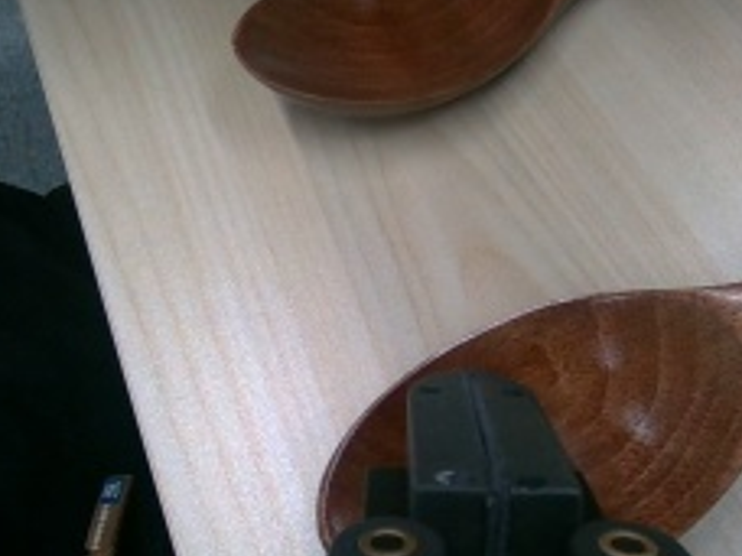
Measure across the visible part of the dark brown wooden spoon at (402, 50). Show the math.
Actual size ≈ 5.6 cm
Endpoints: (235, 50), (525, 50)
Apparent size = 525 - 235 = 290 px
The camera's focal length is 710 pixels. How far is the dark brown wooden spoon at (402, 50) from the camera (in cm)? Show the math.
Distance from the camera = focal length · actual size / apparent size = 710 · 5.6 / 290 = 13.7 cm
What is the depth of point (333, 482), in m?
0.109
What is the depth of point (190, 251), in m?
0.141
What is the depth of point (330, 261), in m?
0.136
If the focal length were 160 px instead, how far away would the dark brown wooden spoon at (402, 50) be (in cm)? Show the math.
Distance from the camera = focal length · actual size / apparent size = 160 · 5.6 / 290 = 3.1 cm
